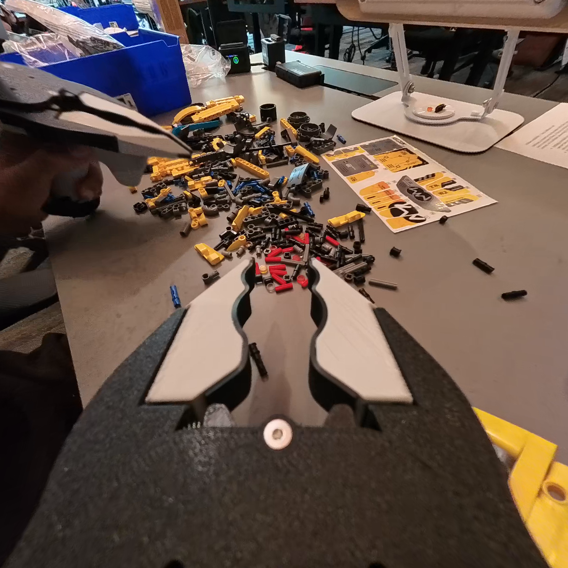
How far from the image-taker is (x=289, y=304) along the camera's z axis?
0.663 feet

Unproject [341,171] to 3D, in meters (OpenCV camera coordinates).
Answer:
(0.078, -0.151, 0.320)

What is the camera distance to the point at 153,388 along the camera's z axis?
0.065 metres

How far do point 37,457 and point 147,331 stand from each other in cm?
12.6

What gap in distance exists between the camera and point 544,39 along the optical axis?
245.1 cm

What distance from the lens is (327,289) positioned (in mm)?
106

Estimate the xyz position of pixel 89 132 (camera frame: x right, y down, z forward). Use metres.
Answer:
(-0.161, -0.125, 0.198)

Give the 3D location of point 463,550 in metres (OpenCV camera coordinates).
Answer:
(0.029, 0.042, 0.038)

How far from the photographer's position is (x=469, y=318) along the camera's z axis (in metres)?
0.184

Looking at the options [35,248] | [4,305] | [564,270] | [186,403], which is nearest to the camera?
[186,403]

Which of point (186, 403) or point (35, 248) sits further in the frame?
point (35, 248)

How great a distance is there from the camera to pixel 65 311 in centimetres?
21.3

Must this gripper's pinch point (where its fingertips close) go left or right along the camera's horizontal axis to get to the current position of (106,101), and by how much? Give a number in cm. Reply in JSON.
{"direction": "left", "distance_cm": 17.4}

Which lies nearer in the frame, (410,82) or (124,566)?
(124,566)

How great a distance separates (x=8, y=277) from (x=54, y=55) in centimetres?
47.2

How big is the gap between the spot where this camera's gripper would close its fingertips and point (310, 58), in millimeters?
838

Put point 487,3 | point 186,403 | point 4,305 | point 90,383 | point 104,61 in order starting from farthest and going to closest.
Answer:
point 104,61
point 4,305
point 487,3
point 90,383
point 186,403

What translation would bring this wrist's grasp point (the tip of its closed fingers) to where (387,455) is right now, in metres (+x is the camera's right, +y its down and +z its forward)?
(0.021, 0.050, -0.104)

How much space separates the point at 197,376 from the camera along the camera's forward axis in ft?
0.225

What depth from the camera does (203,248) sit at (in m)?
0.238

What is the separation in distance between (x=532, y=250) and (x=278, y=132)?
382mm

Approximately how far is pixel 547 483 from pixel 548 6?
1.199 feet

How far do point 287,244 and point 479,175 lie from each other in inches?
10.23

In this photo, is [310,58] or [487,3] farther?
[310,58]

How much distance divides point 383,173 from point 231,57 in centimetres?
60.2

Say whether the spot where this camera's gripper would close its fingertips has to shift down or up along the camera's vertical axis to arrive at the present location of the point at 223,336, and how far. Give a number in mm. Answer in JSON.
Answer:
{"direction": "down", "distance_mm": 32}

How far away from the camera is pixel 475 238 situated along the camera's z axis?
0.760 ft
